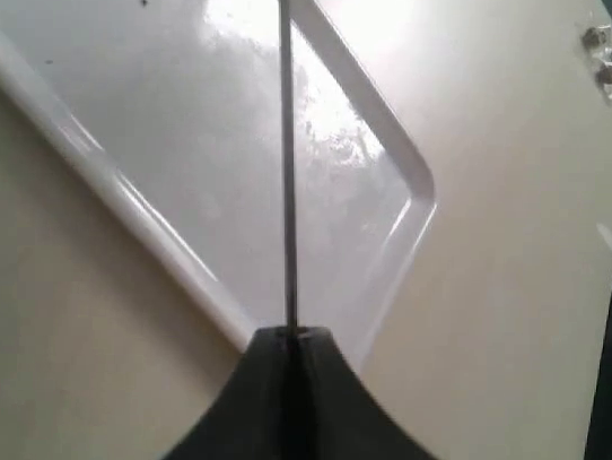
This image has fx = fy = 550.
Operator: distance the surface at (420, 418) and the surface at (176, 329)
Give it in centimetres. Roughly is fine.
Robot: Straight line: 16cm.
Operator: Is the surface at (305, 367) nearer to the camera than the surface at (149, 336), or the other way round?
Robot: The surface at (305, 367) is nearer.
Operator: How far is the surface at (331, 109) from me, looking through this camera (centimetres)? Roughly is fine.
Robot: Somewhere near 34cm.
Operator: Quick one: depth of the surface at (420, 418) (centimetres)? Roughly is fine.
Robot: Maybe 32cm.
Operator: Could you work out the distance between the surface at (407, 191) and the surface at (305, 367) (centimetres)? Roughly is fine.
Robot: It comes to 28cm.
